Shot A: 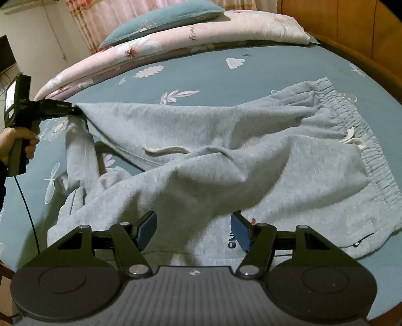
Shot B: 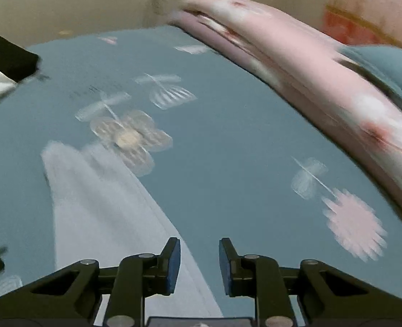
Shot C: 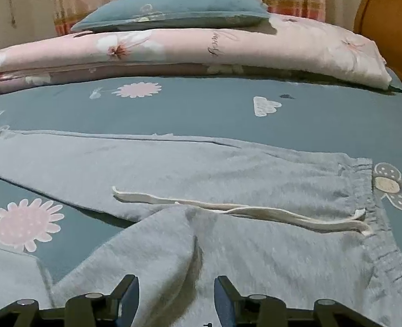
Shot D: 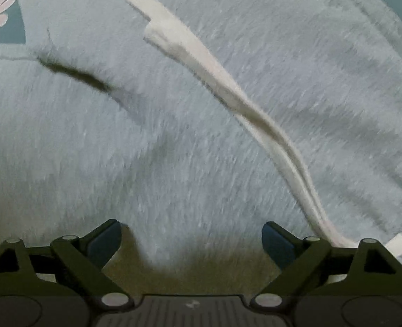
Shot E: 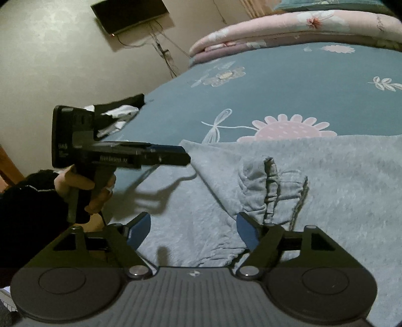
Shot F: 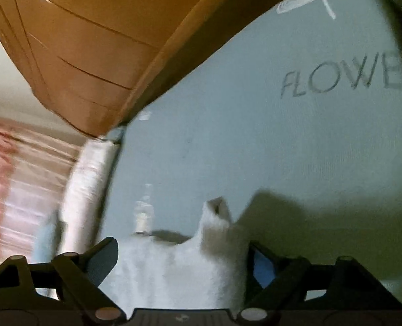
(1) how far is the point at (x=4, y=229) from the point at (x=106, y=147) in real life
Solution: 202.5 cm
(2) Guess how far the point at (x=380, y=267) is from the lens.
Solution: 8.4 cm
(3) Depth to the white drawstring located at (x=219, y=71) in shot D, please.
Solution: 18.1 cm
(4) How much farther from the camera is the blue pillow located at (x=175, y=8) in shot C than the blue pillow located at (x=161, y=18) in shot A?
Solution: 28.2 cm
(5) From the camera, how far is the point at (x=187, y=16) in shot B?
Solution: 105.0 cm
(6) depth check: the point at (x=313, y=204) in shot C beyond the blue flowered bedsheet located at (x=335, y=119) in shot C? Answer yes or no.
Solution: No
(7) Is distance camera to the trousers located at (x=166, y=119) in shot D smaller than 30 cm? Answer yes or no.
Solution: Yes
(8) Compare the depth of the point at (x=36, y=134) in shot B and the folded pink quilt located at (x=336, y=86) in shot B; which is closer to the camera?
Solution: The point at (x=36, y=134) in shot B
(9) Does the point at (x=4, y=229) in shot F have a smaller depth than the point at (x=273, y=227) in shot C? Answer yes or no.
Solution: No
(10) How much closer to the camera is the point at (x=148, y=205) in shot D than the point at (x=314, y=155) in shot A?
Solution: 4.3 cm
